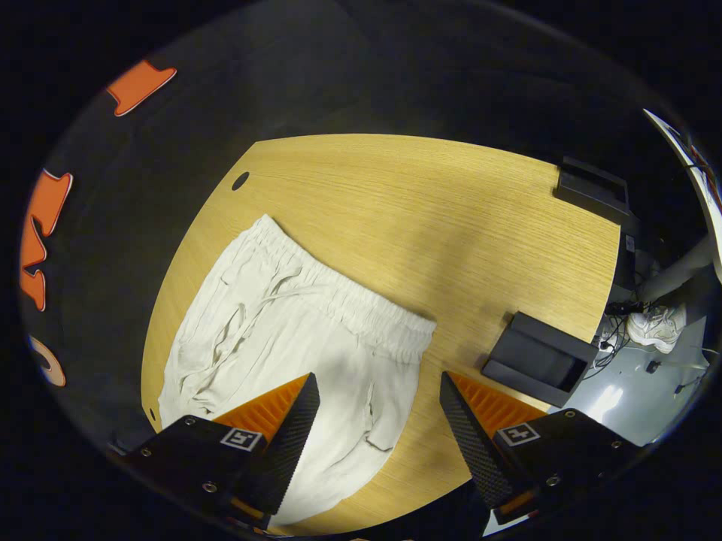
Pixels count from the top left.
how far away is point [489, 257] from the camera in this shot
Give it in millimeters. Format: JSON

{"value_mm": 178}

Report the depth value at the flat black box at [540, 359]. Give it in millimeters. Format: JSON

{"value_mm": 123}

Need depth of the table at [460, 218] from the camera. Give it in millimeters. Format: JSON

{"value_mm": 203}

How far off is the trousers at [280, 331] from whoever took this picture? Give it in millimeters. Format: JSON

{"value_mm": 235}

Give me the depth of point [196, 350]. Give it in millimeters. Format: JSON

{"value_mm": 287}

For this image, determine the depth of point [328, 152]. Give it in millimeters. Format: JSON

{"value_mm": 341}

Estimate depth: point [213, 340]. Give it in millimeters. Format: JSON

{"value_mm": 280}

